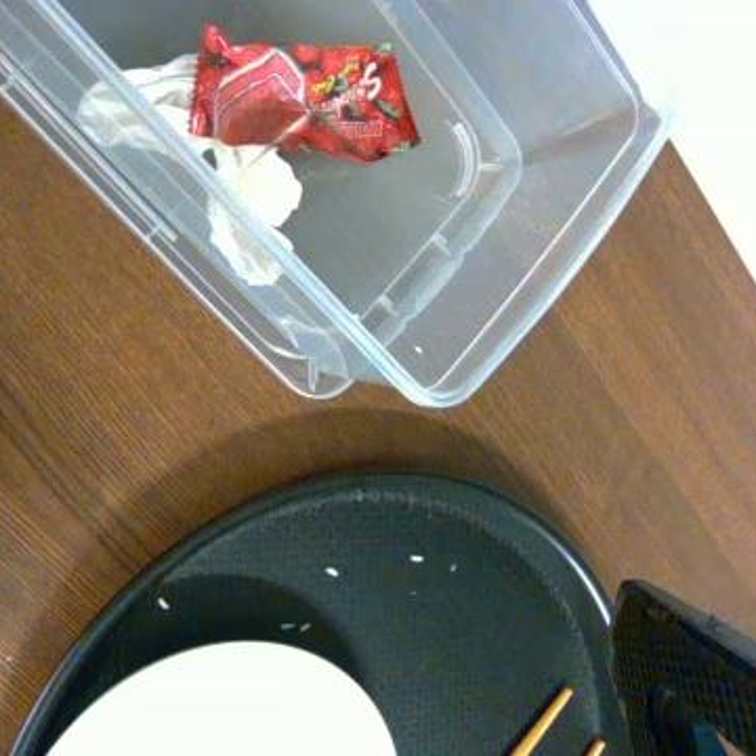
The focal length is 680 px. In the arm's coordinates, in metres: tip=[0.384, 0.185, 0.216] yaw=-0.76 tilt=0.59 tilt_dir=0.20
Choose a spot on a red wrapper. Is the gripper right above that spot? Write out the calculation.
Red wrapper: pixel (303, 95)
Going straight down, the gripper lands at: (101, 461)
Gap right in the image ≈ 0.083 m
Gap up in the image ≈ 0.166 m
Image right, in the arm's axes = (cos(yaw), sin(yaw)) = (cos(-0.76), sin(-0.76)) = (0.725, -0.689)
Image up, in the arm's axes = (-sin(yaw), cos(yaw)) = (0.689, 0.725)
Move = gap right * image right + gap up * image up = 0.083 * (0.725, -0.689) + 0.166 * (0.689, 0.725) = (0.175, 0.063) m
Goal = tip + move = (0.384, 0.185) + (0.175, 0.063) = (0.559, 0.248) m
Length of the move = sqrt(0.175^2 + 0.063^2) = 0.186 m
Lined up (within 0.02 m)? 0.186 >= 0.02, so no
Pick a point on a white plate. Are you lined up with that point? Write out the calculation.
White plate: pixel (232, 700)
Going straight down, the gripper lands at: (101, 461)
Gap right in the image ≈ 0.060 m
Gap up in the image ≈ -0.114 m
Image right, in the arm's axes = (cos(yaw), sin(yaw)) = (cos(-0.76), sin(-0.76)) = (0.725, -0.689)
Image up, in the arm's axes = (-sin(yaw), cos(yaw)) = (0.689, 0.725)
Move = gap right * image right + gap up * image up = 0.060 * (0.725, -0.689) + (-0.114) * (0.689, 0.725) = (-0.035, -0.124) m
Goal = tip + move = (0.384, 0.185) + (-0.035, -0.124) = (0.349, 0.061) m
Length of the move = sqrt((-0.035)^2 + (-0.124)^2) = 0.129 m
Lined up (within 0.02 m)? 0.129 >= 0.02, so no
